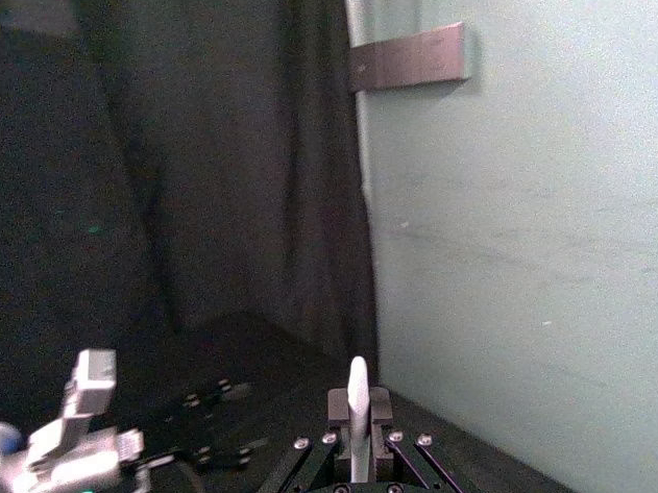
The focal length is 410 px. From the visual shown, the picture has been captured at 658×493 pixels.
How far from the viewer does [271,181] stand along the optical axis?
35.88 inches

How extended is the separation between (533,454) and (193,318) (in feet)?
2.600

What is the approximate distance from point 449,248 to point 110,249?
0.676m

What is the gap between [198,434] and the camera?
452 mm

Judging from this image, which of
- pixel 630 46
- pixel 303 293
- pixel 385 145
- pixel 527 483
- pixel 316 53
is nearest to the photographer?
pixel 527 483

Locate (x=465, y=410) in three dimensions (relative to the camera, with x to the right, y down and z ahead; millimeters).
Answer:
(321, 385, 957)

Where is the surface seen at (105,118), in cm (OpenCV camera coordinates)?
(-39.6, -22.8, 72.4)

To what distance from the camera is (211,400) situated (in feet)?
1.629

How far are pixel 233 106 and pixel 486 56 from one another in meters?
0.484

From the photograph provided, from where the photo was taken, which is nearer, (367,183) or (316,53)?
(316,53)

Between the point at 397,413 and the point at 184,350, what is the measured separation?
0.463 metres

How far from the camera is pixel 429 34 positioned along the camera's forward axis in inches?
28.22

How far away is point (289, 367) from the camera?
0.754 metres

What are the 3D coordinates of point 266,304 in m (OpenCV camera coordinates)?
(-0.153, 0.143, 1.006)

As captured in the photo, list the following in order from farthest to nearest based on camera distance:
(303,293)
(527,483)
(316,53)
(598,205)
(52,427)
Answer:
(303,293)
(316,53)
(598,205)
(527,483)
(52,427)

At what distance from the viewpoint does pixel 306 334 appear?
1055 millimetres

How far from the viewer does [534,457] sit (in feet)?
2.810

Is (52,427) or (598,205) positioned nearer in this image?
(52,427)

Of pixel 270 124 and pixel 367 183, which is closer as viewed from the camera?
pixel 270 124

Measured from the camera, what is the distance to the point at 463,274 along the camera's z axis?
0.856 m

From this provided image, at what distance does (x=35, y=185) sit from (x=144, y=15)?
1.143ft

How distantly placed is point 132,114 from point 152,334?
1.465 ft

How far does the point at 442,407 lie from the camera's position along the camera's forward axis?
1009 millimetres
